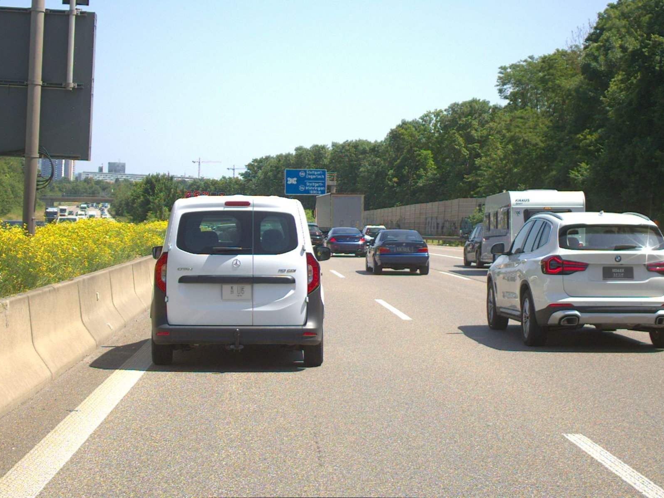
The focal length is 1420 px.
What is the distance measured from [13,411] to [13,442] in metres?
1.10

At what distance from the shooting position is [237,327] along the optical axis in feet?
45.8

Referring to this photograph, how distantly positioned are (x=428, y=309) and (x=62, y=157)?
28.2ft

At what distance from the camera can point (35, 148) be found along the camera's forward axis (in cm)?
1903

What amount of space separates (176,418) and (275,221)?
3.51m

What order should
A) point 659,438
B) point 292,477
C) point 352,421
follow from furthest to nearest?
point 352,421
point 659,438
point 292,477

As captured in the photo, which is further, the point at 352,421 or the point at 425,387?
the point at 425,387

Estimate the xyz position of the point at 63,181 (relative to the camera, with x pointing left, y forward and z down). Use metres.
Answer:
(3.59, 18.94, -0.89)

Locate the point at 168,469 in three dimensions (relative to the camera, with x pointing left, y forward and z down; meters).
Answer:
(1.01, 8.78, 1.35)

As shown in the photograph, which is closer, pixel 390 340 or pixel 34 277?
pixel 34 277

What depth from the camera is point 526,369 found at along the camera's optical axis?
49.3ft

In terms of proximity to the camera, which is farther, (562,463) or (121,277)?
(121,277)

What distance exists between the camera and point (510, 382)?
13.7m

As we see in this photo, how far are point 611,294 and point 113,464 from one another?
29.4ft

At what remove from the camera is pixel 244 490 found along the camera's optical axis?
8120 millimetres

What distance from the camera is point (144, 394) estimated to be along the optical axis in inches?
495

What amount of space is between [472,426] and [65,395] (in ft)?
12.3

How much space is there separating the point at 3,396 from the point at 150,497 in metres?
3.20

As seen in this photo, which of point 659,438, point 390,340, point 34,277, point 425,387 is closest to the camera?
point 659,438

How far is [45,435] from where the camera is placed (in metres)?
10.1

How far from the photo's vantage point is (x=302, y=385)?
530 inches

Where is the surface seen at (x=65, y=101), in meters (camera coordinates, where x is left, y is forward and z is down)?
(3.59, 19.08, -1.97)

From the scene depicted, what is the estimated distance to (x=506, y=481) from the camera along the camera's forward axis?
850 cm
